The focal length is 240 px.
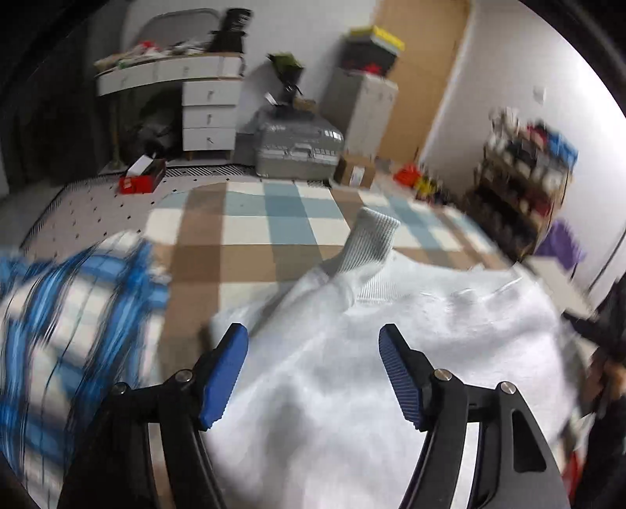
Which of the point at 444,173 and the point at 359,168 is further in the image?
the point at 444,173

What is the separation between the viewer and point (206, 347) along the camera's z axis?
0.625ft

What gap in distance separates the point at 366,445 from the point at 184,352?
0.17 metres

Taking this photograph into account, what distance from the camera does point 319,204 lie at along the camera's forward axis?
1.275 feet

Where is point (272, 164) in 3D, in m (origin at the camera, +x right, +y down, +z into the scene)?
(-0.219, -0.550, 1.193)

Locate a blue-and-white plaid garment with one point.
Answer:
(67, 313)

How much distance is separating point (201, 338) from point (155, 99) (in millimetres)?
1793

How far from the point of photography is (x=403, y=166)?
2074 millimetres

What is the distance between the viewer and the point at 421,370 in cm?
7.6

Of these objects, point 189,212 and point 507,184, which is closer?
point 189,212

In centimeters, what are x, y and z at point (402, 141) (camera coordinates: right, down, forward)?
(81.9, -116.0, 190.5)

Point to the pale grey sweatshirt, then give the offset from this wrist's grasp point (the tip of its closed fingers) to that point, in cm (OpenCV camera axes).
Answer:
(346,365), offset (2.6, 4.1, 4.8)

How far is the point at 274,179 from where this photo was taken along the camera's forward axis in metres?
1.28

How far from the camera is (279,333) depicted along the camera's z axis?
0.588 ft

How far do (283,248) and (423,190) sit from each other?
1.62m

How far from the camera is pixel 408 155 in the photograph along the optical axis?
6.682 ft

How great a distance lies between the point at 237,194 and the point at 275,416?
1.060 ft

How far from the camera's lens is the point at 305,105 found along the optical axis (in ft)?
4.41

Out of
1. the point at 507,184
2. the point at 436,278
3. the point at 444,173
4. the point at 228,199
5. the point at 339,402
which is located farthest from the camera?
the point at 444,173
